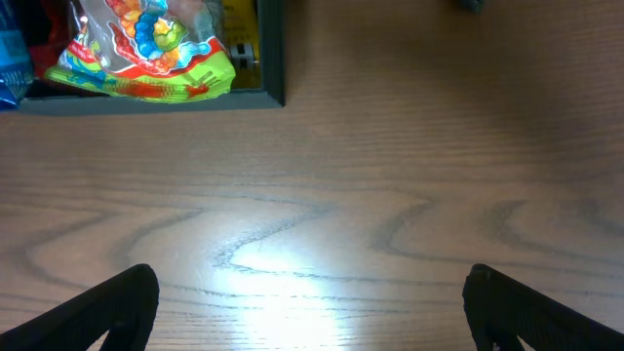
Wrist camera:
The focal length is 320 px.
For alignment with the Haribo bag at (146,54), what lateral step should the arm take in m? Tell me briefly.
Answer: 0.082 metres left, approximately.
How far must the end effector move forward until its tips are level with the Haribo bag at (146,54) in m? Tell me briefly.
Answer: 0.097 metres or so.
